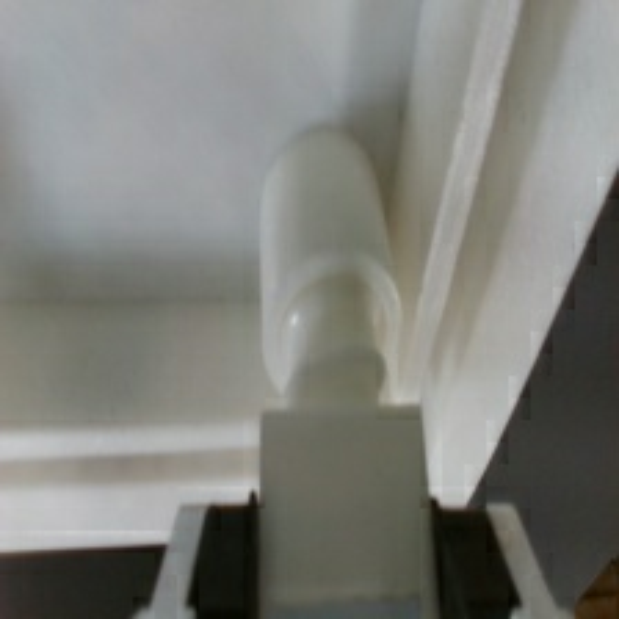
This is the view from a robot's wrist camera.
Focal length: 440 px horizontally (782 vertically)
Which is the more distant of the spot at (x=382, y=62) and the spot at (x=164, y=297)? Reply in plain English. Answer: Of the spot at (x=382, y=62) and the spot at (x=164, y=297), the one with the larger depth is the spot at (x=164, y=297).
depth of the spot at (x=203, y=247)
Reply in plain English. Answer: From where the picture was taken, the spot at (x=203, y=247) is about 12 centimetres away.
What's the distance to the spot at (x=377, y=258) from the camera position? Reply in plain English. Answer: The photo places the spot at (x=377, y=258) at a depth of 8 centimetres.
